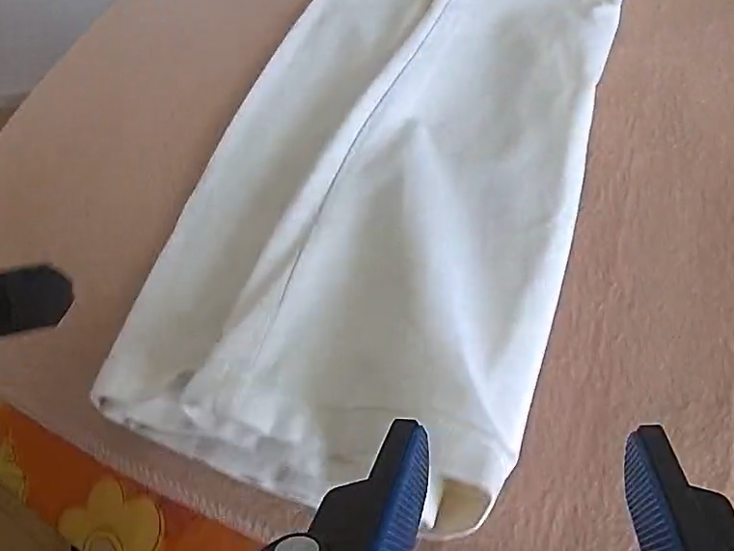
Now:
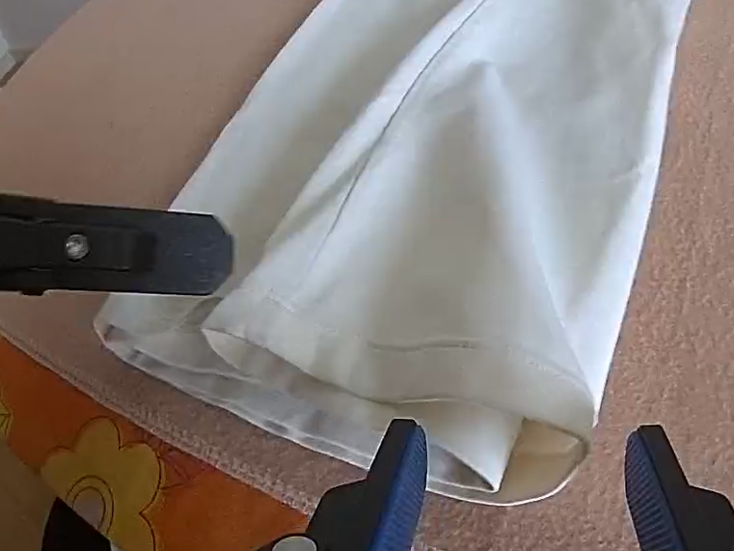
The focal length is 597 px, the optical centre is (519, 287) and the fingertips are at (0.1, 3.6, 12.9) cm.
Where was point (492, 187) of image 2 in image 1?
[418, 252]
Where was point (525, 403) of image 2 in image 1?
[441, 462]
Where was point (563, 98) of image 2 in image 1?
[487, 151]
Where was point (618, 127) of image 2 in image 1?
[537, 177]
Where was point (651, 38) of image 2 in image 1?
[572, 78]
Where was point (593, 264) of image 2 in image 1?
[509, 322]
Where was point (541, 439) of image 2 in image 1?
[462, 487]
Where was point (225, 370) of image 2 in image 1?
[203, 431]
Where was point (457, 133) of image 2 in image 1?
[388, 198]
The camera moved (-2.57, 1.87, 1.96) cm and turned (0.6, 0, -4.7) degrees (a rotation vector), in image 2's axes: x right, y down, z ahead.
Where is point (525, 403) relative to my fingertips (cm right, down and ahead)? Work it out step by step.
Match in image 1: (441, 462)
Lens distortion: small
Without the rotation = (441, 462) rotated by (-0.6, 0, 4.7) degrees = (426, 462)
Disparity in x = 426 - 525 = -99 px
Pixels from centre = 426 - 519 = -93 px
Depth = (focal length · move right - pixels from centre · move ahead) / disparity = (597 · (-2.57) - (-93) · 1.96) / (-99) = (-1534.29 - (-182.28)) / (-99) = -1352.01 / (-99) = 13.7 cm
Right of the camera = (x - centre x) · depth / focal length = (525 - 519) · 13.7 / 597 = 0.1 cm
Down from the camera = (y - centre y) · depth / focal length = (403 - 287) · 13.7 / 597 = 2.7 cm
From the fingertips = (right, down, depth) - fingertips = (0.1, 2.7, 13.7) - (0.1, 3.6, 12.9) = (0.0, -0.9, 0.8) cm
Would the fingertips close on that exact spot? maybe
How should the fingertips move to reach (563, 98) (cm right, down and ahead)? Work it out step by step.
Match in image 1: (487, 151)
Lens distortion: small
Without the rotation = (487, 151) rotated by (-0.6, 0, 4.7) degrees = (498, 155)
Disparity in x = 498 - 563 = -65 px
Pixels from centre = 498 - 519 = -21 px
Depth = (focal length · move right - pixels from centre · move ahead) / disparity = (597 · (-2.57) - (-21) · 1.96) / (-65) = (-1534.29 - (-41.16)) / (-65) = -1493.13 / (-65) = 23.0 cm
Right of the camera ≈ 1.8 cm
Down from the camera ≈ -7.5 cm
From the fingertips = (right, down, depth) - fingertips = (1.8, -7.5, 23.0) - (0.1, 3.6, 12.9) = (1.7, -11.1, 10.1) cm
Would the fingertips close on that exact spot? no
